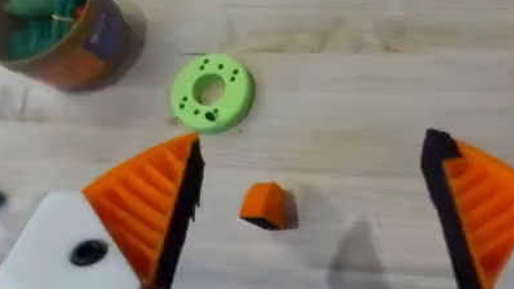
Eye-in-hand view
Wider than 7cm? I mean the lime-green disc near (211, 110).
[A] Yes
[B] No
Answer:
A
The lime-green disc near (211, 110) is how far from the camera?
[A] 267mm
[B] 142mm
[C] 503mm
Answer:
C
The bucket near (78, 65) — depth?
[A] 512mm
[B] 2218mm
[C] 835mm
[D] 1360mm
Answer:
A
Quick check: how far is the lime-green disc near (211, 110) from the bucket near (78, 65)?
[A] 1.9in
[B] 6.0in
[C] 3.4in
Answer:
B
